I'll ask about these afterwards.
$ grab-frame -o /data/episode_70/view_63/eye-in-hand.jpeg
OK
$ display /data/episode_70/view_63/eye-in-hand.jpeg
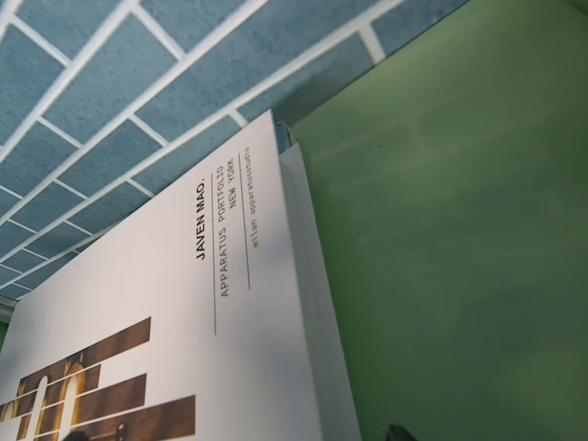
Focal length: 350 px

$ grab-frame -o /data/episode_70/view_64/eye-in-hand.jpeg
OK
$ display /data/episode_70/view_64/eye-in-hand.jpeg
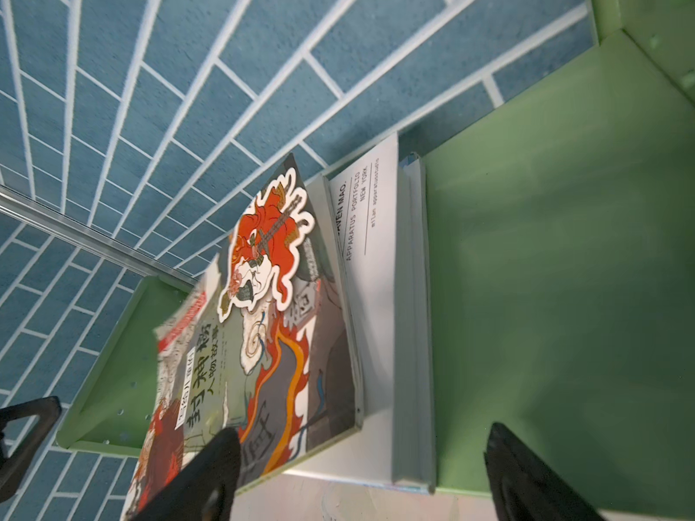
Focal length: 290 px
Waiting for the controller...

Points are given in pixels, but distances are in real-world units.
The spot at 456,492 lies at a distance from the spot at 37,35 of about 41.2 cm.
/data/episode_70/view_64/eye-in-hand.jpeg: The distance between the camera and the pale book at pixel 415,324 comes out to 13.7 cm.
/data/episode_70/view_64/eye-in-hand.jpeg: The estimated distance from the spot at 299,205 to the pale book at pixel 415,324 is 10.2 cm.
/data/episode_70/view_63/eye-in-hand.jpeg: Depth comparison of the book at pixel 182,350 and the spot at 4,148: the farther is the spot at 4,148.
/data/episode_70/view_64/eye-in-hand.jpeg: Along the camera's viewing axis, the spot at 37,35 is 25.0 cm out.
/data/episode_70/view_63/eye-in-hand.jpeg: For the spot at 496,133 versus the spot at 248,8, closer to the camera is the spot at 496,133.
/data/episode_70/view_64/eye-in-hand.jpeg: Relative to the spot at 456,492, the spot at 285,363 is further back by 3.6 cm.
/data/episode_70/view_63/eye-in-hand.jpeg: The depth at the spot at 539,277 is 12.1 cm.
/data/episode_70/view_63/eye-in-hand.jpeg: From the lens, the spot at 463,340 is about 12.2 cm away.
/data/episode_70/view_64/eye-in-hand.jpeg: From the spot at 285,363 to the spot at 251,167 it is 24.2 cm.
